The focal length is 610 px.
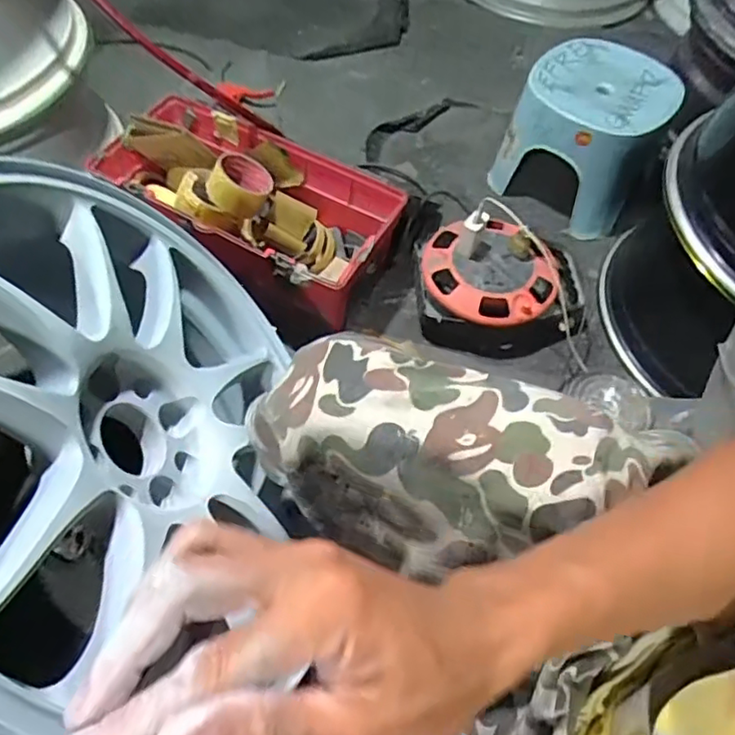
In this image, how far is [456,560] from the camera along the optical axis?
0.392 metres

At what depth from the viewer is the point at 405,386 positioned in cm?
39.4

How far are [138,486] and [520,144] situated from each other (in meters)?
0.875

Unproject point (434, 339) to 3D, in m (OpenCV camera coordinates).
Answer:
(0.102, -0.043, 0.929)

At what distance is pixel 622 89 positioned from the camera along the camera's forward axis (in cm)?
101.8

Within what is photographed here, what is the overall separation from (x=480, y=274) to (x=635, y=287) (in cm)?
36.0

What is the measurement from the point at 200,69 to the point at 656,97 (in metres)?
0.889

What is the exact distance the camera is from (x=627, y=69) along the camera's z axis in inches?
40.22

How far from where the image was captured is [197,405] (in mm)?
525

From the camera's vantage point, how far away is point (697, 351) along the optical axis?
1.078 m

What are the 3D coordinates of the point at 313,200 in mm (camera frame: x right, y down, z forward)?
(-84, -260, 946)

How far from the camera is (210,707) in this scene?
0.617 ft

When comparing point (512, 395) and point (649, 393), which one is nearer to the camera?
point (512, 395)

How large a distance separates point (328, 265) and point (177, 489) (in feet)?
1.804

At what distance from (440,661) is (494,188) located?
104.0cm

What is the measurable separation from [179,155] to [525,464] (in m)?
0.779

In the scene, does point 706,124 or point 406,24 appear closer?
point 706,124

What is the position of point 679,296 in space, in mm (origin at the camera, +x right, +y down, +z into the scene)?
(548, -126, 1070)

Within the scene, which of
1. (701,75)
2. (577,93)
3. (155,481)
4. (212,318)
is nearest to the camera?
(155,481)

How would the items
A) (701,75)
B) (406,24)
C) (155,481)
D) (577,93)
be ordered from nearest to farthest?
(155,481), (577,93), (701,75), (406,24)

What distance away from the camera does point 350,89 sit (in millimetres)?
1260

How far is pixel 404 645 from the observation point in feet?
0.716
